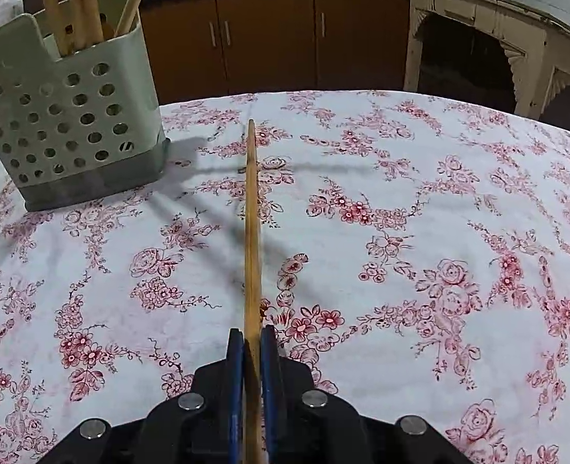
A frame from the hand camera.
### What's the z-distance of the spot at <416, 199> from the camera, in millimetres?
~195 millimetres

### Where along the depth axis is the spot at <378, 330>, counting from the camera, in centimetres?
~13.1 centimetres

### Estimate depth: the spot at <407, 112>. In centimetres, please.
~29.3 centimetres

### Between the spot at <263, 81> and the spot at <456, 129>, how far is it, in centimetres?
~115.6 centimetres

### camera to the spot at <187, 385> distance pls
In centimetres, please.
~11.3 centimetres

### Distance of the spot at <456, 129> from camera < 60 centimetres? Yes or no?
yes

